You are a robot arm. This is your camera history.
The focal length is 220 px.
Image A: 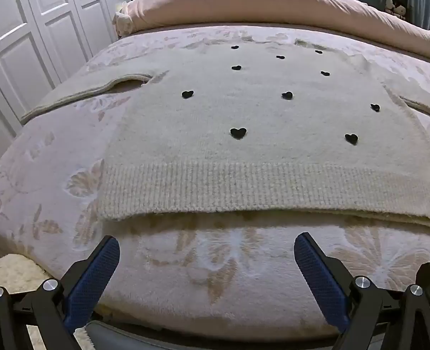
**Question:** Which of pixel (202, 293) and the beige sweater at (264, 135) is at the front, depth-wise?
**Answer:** pixel (202, 293)

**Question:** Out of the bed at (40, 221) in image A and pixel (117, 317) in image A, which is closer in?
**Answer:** pixel (117, 317) in image A

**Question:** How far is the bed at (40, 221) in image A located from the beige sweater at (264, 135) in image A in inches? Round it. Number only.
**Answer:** 12

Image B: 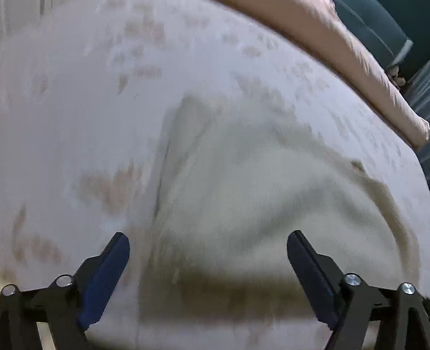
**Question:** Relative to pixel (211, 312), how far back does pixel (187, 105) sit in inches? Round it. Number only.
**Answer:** 4

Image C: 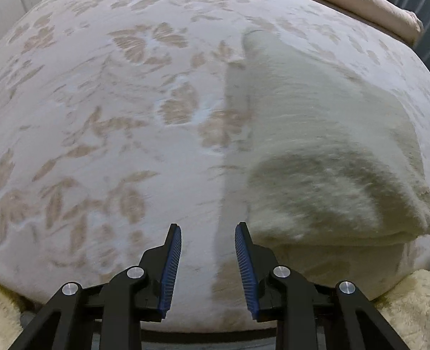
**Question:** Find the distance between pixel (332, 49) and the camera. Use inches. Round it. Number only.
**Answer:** 15

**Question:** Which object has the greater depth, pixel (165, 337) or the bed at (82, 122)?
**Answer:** bed at (82, 122)

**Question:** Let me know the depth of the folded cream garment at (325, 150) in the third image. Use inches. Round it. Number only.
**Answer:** 6

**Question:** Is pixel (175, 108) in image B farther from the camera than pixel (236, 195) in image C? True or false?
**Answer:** true

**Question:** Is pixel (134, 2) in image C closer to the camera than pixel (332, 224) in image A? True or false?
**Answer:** false

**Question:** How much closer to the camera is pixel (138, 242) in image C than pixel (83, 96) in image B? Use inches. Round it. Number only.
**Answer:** 1

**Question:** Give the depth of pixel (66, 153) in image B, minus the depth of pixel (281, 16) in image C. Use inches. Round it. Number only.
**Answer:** -9

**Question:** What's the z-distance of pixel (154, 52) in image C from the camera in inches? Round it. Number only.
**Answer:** 11

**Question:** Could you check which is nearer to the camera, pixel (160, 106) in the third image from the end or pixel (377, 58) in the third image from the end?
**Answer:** pixel (160, 106) in the third image from the end

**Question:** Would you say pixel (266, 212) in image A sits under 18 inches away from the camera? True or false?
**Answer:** true

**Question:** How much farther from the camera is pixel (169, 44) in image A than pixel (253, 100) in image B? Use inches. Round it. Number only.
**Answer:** 9

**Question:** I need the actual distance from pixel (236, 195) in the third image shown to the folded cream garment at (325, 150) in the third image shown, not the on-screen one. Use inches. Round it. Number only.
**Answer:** 4

